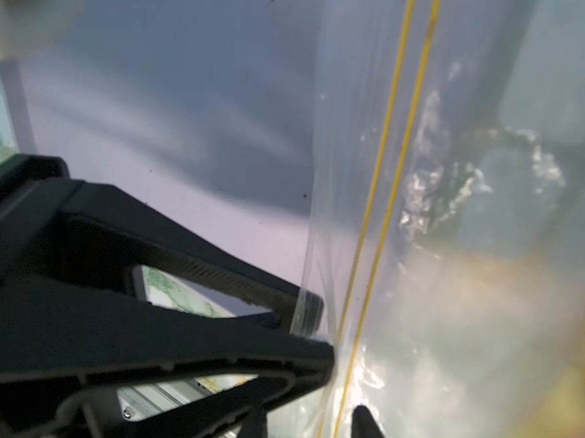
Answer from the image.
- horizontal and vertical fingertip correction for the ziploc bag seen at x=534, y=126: 0.072m right / 0.071m up.
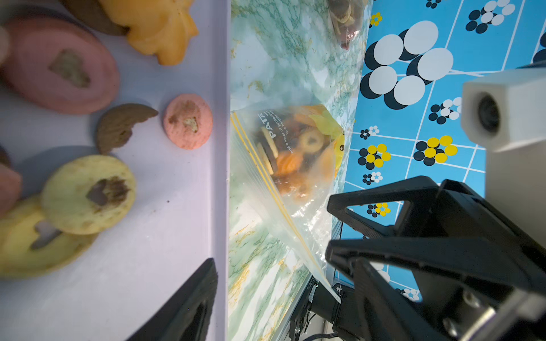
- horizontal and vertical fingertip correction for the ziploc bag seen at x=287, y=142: 0.006m right / 0.013m up.
